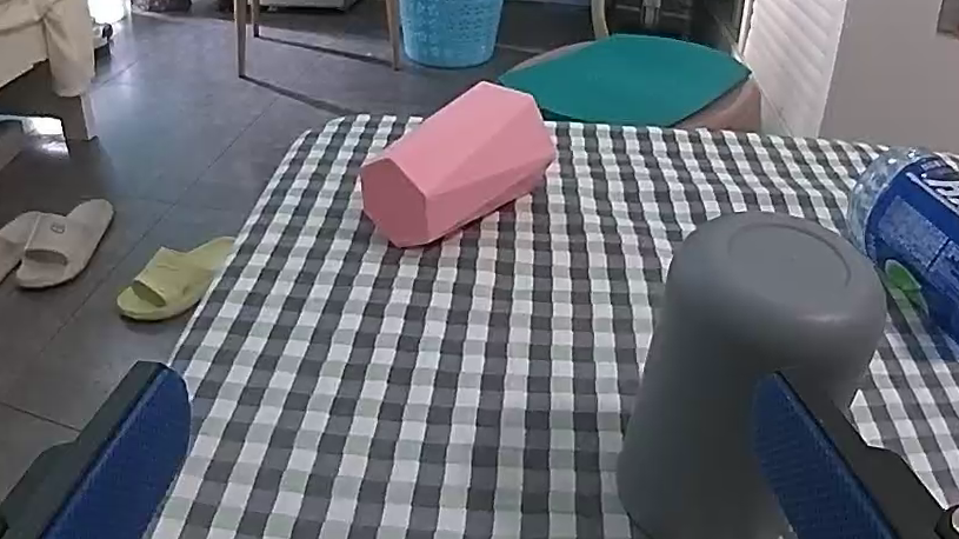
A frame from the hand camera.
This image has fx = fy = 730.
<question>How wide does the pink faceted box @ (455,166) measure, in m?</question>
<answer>0.059 m</answer>
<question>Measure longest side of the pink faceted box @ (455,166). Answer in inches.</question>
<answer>4.3 in</answer>
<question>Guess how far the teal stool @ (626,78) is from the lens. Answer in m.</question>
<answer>0.748 m</answer>
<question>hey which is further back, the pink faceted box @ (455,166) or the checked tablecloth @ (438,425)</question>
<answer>the pink faceted box</answer>
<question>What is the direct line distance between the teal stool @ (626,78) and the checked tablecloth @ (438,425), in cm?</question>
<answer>54.9 cm</answer>
